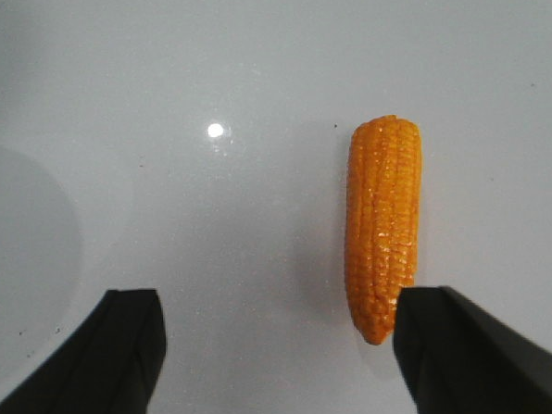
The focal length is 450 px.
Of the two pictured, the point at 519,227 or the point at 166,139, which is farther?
the point at 166,139

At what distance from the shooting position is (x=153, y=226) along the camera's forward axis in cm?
30.3

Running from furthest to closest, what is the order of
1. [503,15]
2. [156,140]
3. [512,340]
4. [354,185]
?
[503,15], [156,140], [354,185], [512,340]

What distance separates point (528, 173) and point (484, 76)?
3.15 inches

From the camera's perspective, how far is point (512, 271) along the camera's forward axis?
11.16 inches

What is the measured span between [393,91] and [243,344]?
20.6 centimetres

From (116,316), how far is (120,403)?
0.02 m

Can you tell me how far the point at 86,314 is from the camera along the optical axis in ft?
0.93

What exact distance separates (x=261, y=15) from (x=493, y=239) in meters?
0.24

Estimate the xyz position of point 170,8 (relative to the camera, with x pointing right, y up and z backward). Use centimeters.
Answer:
(-8.6, 16.2, -37.2)

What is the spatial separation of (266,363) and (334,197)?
114mm

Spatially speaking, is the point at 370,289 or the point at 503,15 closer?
the point at 370,289

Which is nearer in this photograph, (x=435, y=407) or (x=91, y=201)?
(x=435, y=407)

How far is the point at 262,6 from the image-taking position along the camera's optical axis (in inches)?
14.52

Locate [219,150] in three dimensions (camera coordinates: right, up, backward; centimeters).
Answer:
(-4.0, 4.0, -32.2)

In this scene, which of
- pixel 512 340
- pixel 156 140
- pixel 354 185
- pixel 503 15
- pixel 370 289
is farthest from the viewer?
pixel 503 15

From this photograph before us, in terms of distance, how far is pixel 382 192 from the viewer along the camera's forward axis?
26.1cm

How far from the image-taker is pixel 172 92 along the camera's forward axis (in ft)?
1.12

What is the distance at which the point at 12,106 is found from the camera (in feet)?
1.11

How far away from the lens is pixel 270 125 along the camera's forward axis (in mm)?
328

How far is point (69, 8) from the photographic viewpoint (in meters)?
0.38

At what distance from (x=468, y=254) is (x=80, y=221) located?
25.2 cm

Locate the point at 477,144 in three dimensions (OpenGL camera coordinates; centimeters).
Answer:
(13.8, 4.3, -31.6)
